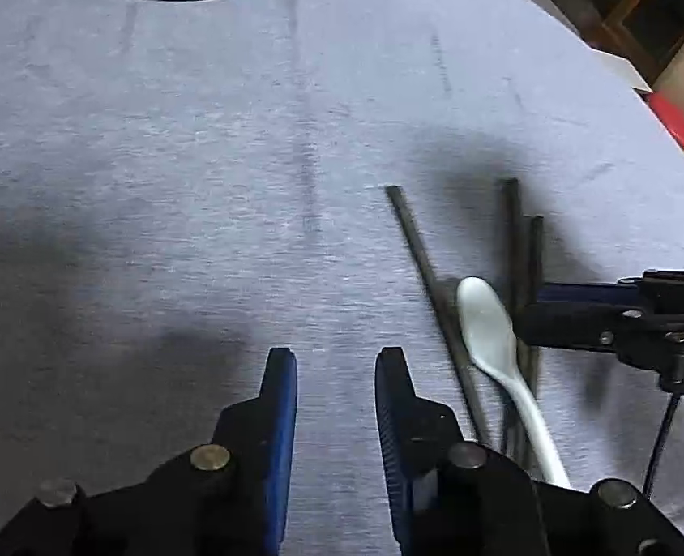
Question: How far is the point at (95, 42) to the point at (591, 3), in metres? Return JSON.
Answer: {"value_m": 2.551}

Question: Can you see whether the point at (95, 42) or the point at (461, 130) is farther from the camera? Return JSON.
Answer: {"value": "point at (461, 130)"}

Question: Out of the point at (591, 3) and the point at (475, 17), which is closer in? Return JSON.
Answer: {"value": "point at (475, 17)"}

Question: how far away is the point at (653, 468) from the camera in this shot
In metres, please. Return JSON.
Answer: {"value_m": 0.240}

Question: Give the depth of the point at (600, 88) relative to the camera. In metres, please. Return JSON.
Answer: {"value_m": 0.436}

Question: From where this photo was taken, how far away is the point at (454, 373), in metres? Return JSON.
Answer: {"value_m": 0.231}

